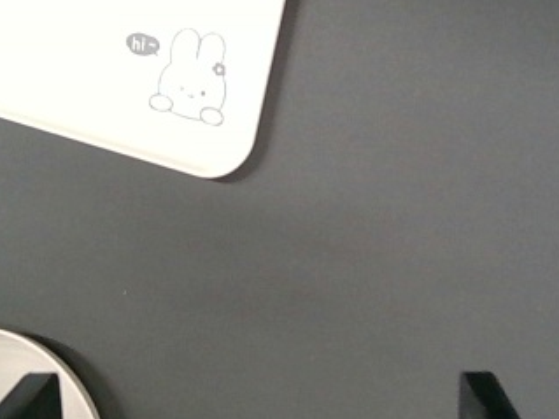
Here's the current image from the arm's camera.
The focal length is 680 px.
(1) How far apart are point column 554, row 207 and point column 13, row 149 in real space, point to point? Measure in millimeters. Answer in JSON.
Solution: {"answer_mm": 402}
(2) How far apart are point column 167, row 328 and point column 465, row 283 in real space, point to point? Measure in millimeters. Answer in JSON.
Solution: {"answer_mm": 220}
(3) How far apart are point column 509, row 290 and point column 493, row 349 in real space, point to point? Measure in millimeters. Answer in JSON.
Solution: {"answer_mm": 40}
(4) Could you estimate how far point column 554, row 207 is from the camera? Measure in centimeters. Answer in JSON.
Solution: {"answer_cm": 41.5}
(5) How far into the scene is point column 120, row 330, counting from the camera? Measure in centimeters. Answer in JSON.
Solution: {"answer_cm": 52.7}
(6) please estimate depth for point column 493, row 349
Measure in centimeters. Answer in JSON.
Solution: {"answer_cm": 43.9}
